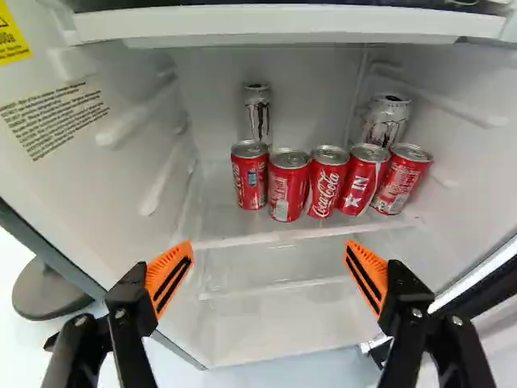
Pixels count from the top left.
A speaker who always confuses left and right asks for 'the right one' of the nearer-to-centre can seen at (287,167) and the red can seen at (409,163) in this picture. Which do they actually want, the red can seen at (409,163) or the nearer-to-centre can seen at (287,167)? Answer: the nearer-to-centre can
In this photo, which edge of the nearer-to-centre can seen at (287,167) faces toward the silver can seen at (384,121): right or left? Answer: right
